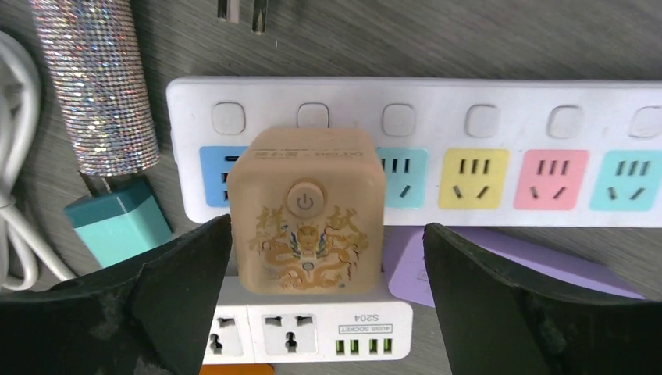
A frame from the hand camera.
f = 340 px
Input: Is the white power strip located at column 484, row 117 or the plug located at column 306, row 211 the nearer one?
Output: the plug
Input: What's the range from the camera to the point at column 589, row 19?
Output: approximately 7.0 inches
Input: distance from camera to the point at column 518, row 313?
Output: approximately 2.8 inches
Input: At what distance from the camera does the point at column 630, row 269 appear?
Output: approximately 9.2 inches
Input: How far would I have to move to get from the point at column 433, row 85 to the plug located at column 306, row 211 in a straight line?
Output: approximately 3.6 inches
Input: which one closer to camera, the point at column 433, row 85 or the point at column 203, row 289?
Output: the point at column 203, row 289
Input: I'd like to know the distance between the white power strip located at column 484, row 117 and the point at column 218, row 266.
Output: approximately 5.5 inches
